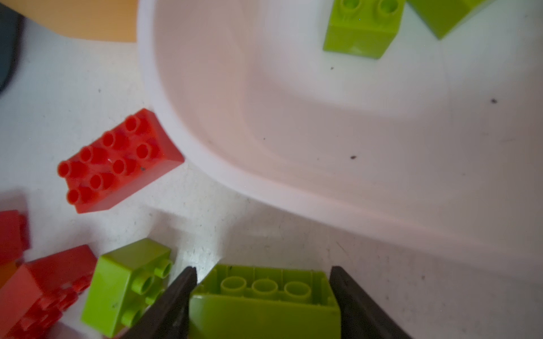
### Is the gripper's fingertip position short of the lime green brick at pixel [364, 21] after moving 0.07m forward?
no

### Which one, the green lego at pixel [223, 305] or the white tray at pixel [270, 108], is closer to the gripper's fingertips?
the green lego

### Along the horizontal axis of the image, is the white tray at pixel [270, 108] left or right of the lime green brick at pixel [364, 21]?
left

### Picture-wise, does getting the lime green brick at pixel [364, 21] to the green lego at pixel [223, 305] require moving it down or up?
down

